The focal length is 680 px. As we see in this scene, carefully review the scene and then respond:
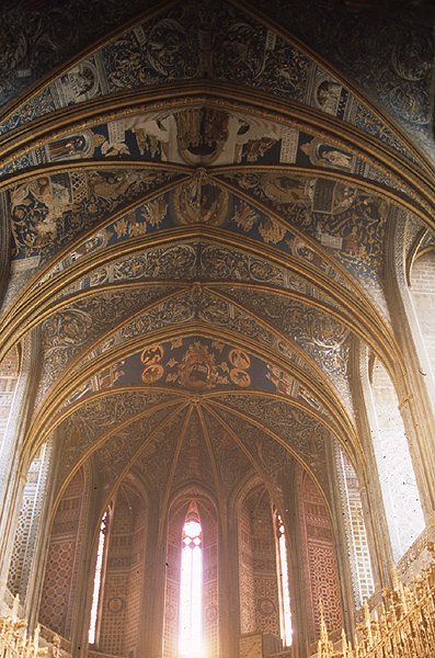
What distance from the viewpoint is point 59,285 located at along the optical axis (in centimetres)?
1402

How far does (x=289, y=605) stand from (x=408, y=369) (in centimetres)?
972

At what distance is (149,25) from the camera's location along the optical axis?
10.9 m

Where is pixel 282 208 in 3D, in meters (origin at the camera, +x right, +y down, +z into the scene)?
(1.34, -2.49, 13.99)

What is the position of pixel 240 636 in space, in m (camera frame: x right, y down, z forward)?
(0.63, 8.37, 18.39)

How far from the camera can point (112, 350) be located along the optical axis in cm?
1697

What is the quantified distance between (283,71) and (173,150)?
2.72 meters

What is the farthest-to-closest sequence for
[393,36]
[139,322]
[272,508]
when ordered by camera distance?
[272,508] → [139,322] → [393,36]

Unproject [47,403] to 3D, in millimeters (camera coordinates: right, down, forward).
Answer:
(-3967, 1727, 15773)

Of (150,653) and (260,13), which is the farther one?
(150,653)

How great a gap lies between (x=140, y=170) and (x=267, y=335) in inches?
224

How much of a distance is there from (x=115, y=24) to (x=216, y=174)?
371 centimetres

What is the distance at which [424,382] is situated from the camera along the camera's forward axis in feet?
39.3

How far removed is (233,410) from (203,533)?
4448 millimetres

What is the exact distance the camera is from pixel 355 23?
10.6m

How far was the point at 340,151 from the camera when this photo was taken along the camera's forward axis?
39.6 feet

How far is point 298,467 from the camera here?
67.2 feet

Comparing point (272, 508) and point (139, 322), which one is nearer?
point (139, 322)

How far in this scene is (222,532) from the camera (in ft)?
68.4

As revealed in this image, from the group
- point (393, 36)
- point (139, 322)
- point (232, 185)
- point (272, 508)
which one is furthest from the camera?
point (272, 508)

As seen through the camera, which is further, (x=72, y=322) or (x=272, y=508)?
(x=272, y=508)

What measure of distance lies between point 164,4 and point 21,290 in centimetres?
599

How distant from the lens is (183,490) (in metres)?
22.0
